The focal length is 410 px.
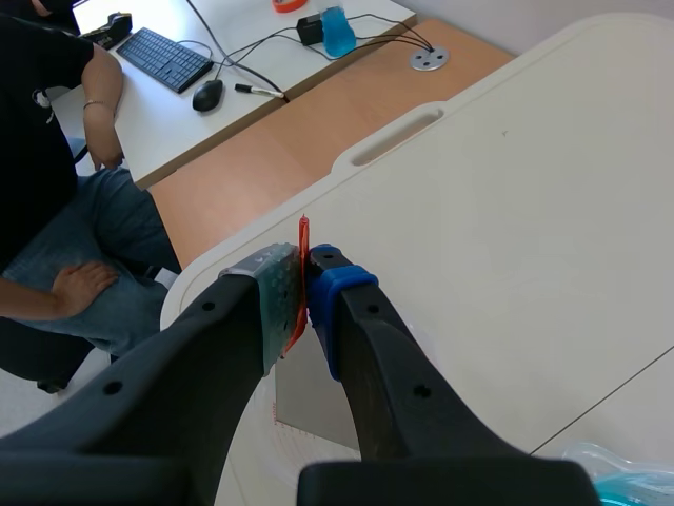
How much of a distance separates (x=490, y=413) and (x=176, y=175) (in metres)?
0.748

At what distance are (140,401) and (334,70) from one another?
91.1 cm

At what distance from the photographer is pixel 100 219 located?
3.461 ft

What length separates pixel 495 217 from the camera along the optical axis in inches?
12.64

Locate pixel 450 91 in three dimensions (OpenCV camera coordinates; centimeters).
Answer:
(19.3, -28.8, 74.0)

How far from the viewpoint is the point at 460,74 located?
757mm

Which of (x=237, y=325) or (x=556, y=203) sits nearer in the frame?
(x=237, y=325)

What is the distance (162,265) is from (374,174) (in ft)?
3.280

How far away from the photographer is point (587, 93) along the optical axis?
0.363m

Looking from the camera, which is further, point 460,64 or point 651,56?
point 460,64

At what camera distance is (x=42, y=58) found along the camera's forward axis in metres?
0.906

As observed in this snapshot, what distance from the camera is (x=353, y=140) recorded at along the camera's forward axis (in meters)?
0.738

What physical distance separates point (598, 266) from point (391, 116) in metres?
0.540

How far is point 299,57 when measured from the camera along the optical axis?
2.998 feet

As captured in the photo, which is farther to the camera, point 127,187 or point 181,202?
point 127,187

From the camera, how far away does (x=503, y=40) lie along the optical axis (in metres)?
0.757

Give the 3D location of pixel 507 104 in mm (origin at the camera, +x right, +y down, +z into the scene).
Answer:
(152, -136, 381)

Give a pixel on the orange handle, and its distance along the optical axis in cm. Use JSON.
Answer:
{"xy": [303, 274], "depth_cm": 12.7}
